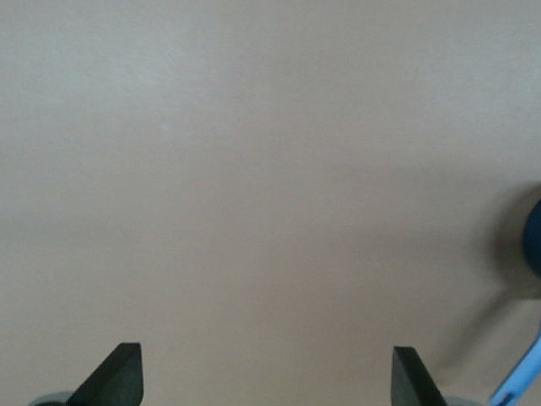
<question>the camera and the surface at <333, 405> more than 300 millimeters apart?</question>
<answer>yes</answer>
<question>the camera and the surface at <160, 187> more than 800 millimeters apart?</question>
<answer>no</answer>
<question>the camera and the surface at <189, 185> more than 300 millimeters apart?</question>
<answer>yes</answer>
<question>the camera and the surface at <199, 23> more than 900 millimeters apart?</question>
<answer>no</answer>
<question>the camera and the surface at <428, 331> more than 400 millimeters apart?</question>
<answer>yes</answer>
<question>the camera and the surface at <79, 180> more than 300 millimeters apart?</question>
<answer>yes</answer>
